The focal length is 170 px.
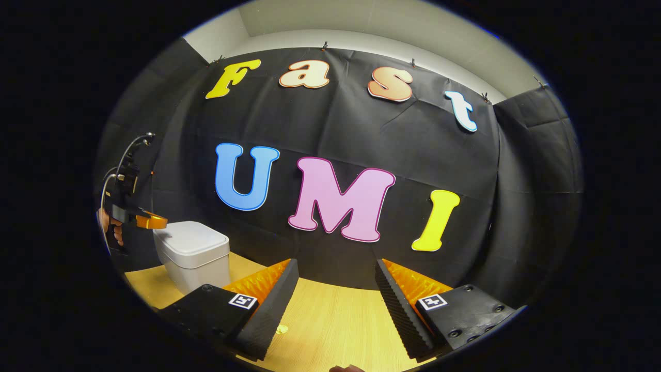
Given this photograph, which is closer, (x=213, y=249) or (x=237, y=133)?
(x=213, y=249)

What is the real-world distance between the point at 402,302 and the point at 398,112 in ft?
2.287

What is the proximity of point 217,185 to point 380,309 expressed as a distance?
0.934 meters

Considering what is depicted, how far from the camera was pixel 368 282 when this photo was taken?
0.615 meters

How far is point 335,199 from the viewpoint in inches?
22.88

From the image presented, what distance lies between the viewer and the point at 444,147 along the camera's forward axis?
0.547 meters

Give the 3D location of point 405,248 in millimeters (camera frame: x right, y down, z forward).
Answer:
(294, 261, 576)

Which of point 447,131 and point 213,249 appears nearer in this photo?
point 213,249

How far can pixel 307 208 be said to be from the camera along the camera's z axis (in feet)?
1.952

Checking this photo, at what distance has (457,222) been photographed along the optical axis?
548mm

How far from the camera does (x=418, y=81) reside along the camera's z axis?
55.0 cm

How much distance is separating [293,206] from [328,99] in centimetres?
50.5

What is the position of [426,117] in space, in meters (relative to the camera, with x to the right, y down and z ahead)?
(0.401, -0.355, 0.552)

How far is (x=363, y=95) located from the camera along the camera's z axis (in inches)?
22.58

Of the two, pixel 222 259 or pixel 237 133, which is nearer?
pixel 222 259

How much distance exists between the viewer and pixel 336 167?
0.583 m

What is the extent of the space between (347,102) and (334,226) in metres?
0.552
